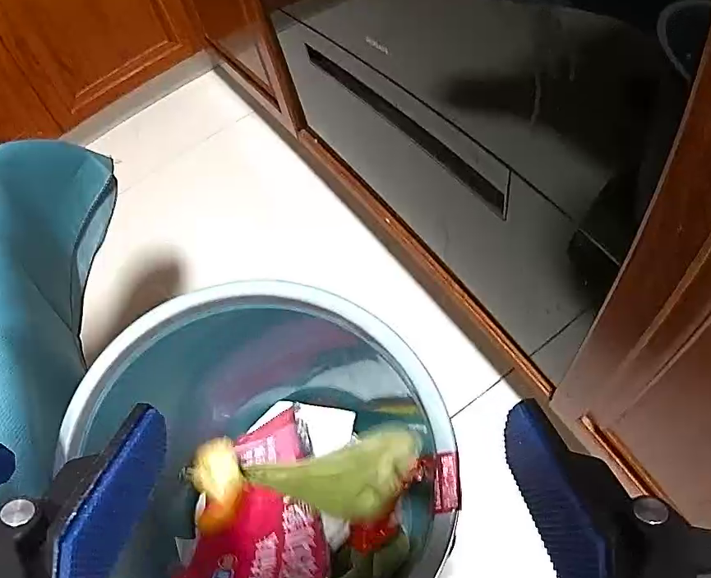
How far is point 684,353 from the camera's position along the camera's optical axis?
297 millimetres

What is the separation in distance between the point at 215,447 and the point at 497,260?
1.052ft

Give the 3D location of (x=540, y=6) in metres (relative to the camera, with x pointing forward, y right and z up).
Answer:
(0.240, 0.106, 0.158)

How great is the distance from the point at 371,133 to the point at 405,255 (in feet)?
0.86

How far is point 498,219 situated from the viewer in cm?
44.9

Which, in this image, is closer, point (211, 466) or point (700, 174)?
point (700, 174)

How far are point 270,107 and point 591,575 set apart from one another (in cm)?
94.3

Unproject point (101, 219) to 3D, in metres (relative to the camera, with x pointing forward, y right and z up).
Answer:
(0.516, -0.286, 0.078)

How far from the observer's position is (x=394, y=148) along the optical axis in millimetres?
561

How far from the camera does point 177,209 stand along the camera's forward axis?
0.96m

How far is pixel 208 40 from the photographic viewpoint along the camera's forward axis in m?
1.04

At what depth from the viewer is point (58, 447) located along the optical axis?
25.1 centimetres

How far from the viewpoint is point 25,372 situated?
0.826ft

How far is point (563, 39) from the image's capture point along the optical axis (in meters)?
0.24

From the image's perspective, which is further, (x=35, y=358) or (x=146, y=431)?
(x=35, y=358)

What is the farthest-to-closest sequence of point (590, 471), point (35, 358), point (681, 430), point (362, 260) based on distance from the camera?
point (362, 260), point (681, 430), point (35, 358), point (590, 471)

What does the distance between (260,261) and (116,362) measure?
575 millimetres

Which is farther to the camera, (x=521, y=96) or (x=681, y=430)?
(x=681, y=430)

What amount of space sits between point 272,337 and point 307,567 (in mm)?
153

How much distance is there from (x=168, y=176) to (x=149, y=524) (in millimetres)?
841

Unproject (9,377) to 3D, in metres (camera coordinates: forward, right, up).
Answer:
(0.236, -0.196, -0.052)

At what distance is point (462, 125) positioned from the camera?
40.1 cm

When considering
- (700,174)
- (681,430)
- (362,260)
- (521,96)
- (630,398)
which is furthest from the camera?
(362,260)
